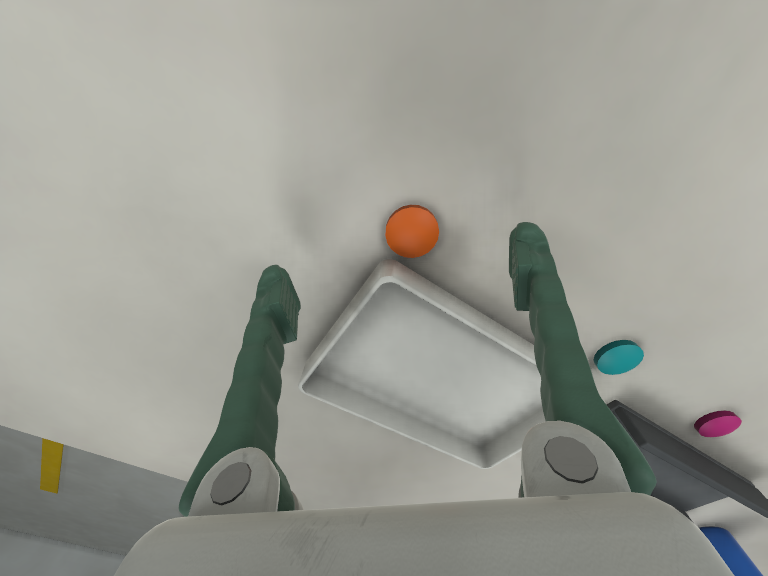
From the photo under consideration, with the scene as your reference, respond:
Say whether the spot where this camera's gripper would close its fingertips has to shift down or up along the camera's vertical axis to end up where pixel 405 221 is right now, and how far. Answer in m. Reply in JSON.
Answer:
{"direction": "up", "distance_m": 0.032}

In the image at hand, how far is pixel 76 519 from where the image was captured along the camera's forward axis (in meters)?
2.648

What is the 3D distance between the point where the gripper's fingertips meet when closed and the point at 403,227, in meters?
0.034

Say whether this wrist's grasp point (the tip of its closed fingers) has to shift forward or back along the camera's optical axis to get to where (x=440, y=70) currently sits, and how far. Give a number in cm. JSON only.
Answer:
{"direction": "back", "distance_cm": 1.9}

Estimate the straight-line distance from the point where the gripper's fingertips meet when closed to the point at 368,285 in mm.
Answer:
38

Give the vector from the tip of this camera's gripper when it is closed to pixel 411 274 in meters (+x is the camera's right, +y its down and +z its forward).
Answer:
(0.012, 0.002, 0.034)

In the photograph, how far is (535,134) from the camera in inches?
6.76

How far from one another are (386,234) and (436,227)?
33mm

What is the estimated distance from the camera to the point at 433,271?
0.728ft

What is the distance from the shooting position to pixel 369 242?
0.693 feet

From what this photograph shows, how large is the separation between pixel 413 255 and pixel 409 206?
3.4 cm

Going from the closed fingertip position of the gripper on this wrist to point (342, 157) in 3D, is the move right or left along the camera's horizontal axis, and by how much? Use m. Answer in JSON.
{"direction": "left", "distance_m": 0.033}

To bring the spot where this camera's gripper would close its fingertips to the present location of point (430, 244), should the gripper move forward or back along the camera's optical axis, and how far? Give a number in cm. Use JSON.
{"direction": "forward", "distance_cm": 2.6}

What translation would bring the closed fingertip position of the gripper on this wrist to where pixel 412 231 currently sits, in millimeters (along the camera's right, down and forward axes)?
(11, -26, 19)

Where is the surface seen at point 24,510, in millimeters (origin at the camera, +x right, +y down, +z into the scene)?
(-3101, 1919, 2582)

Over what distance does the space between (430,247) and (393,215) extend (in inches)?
1.32

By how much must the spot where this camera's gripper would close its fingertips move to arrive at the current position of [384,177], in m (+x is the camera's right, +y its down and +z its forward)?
(-0.007, -0.058, 0.011)

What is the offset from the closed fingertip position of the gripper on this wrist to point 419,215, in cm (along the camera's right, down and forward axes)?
(1.5, -3.5, 1.5)

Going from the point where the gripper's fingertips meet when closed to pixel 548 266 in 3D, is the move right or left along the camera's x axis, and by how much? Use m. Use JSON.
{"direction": "right", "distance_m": 0.062}

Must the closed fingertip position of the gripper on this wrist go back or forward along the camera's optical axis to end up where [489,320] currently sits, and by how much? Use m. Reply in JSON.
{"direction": "forward", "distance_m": 0.056}
